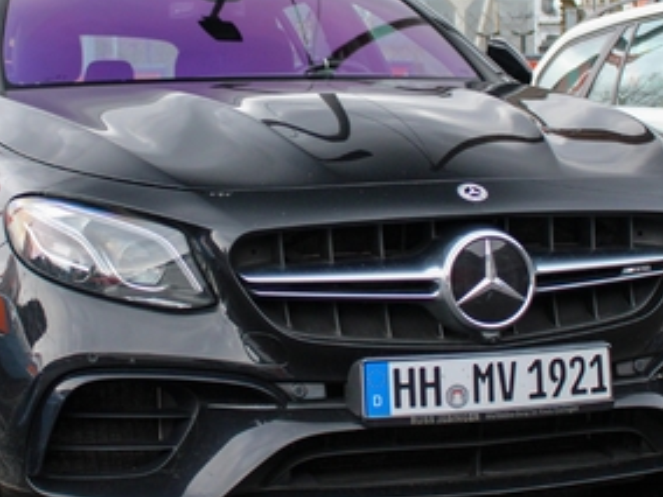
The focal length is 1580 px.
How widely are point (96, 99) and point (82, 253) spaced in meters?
0.93

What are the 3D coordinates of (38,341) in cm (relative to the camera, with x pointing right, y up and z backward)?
(-63, -20, -338)

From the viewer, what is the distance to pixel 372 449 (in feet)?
11.1

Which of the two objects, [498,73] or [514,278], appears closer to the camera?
[514,278]

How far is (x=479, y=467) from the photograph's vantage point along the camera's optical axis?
3513 mm

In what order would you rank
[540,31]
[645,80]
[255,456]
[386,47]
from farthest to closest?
[540,31] > [645,80] > [386,47] > [255,456]

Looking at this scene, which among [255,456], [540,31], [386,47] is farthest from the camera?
[540,31]

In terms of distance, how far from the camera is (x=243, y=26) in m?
4.91

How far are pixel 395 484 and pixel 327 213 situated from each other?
60cm

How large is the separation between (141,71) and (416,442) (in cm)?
170

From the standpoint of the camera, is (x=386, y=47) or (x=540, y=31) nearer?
(x=386, y=47)

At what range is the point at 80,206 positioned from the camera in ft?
11.4

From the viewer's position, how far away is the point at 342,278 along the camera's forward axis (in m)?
3.38

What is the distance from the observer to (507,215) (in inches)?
138

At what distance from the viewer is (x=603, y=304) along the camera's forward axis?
3.59 meters

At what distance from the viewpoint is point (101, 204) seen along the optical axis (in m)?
3.45

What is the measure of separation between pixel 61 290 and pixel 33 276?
9cm

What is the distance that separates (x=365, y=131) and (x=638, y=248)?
696mm

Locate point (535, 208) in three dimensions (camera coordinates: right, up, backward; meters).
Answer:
(0.45, 0.09, -3.52)

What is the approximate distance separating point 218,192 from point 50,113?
803 mm

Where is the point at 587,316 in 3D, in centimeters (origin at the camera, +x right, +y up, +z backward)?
(57, -15, -356)

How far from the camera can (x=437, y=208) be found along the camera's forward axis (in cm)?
344

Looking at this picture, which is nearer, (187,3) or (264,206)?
(264,206)
